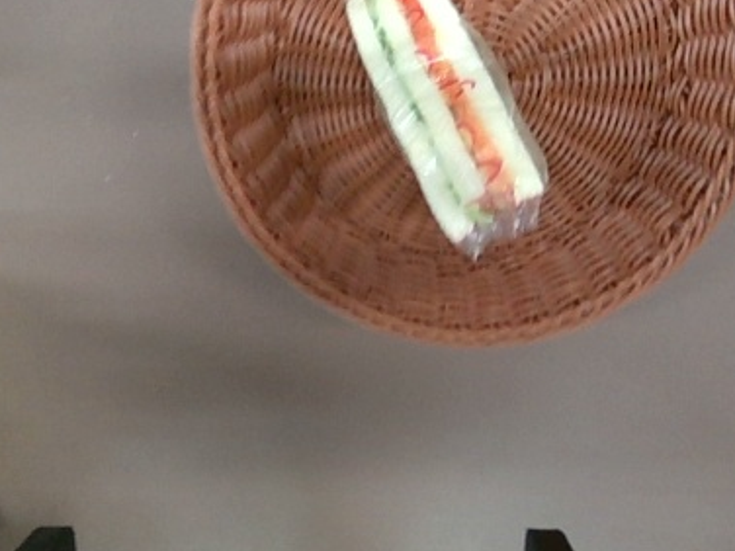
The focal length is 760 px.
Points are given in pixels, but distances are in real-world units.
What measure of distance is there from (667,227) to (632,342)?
0.369ft

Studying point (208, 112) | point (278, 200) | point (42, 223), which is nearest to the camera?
point (208, 112)

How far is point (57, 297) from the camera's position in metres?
0.519

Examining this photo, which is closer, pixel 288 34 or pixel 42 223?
pixel 288 34

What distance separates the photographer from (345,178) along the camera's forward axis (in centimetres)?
45.6

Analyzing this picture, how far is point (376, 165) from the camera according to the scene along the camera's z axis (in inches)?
17.64

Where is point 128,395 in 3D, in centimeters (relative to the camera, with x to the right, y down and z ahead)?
(-17.5, 8.8, 55.2)

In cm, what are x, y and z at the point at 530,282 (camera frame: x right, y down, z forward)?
(9.9, 0.4, 45.9)

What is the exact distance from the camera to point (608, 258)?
44.0 cm

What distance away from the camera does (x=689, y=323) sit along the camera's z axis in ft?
1.626

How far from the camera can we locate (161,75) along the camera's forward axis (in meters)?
0.448

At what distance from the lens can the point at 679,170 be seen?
0.417 metres

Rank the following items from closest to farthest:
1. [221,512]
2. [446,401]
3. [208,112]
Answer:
[208,112]
[446,401]
[221,512]

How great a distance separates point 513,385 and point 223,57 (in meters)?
0.290

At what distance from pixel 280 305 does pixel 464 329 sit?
0.131m

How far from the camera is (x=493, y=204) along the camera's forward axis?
0.335 metres

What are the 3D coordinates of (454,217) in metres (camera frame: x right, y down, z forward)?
(0.039, -0.025, 0.339)

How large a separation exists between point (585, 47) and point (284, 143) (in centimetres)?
17.6

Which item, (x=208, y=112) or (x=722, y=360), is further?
(x=722, y=360)

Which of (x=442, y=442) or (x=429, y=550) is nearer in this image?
(x=442, y=442)

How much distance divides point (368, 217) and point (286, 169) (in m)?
0.058

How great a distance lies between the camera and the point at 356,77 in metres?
0.423

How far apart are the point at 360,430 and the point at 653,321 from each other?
217 mm
